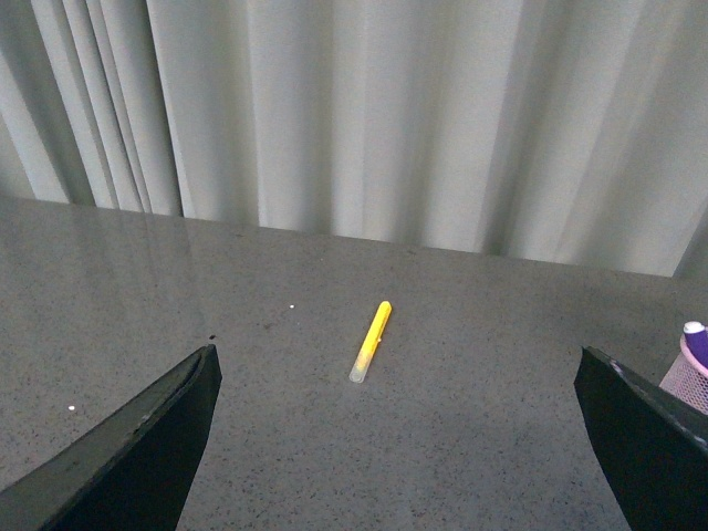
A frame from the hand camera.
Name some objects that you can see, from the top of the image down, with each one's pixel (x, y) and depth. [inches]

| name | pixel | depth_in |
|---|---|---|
| white curtain | [561, 131] | 23.2 |
| purple bottle | [695, 334] | 14.8 |
| yellow marker | [358, 372] | 18.0 |

